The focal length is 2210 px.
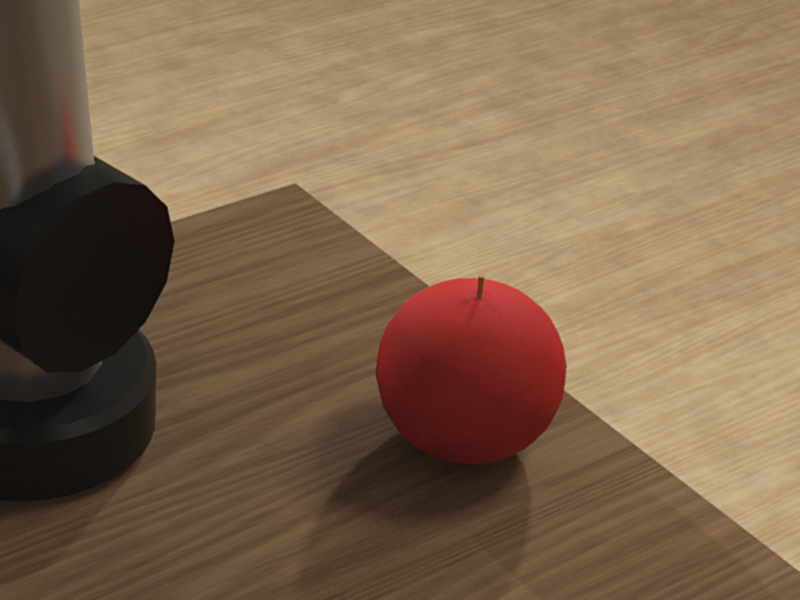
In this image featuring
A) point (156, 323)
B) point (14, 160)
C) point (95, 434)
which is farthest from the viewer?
point (156, 323)

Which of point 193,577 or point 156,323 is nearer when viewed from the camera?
point 193,577

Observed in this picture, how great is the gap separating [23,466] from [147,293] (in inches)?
3.20

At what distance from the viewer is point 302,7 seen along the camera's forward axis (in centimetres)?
310.3

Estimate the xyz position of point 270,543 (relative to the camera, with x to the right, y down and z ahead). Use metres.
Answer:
(-0.050, 0.094, 0.849)

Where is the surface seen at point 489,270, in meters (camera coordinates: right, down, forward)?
(0.104, -0.034, 2.562)

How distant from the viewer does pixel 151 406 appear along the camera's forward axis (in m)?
0.882

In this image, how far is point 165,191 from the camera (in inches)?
104.62

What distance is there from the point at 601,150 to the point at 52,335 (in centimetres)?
204.7

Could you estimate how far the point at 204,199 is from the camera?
264.8 centimetres

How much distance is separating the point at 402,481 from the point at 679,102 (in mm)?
2119

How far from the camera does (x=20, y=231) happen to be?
0.798 m

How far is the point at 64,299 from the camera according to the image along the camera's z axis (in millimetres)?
817

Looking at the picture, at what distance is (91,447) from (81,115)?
133mm

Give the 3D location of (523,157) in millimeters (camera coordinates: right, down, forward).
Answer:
(156, -180, 2790)

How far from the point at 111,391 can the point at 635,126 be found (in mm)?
2076

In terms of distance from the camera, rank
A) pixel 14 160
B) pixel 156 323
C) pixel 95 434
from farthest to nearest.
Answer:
pixel 156 323 > pixel 95 434 > pixel 14 160

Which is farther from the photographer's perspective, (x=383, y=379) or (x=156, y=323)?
(x=156, y=323)

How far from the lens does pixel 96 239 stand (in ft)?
2.677

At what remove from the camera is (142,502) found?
2.835 ft

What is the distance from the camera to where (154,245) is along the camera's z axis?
2.765ft

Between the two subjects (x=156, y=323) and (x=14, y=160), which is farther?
(x=156, y=323)

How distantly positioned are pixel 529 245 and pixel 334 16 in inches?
24.69
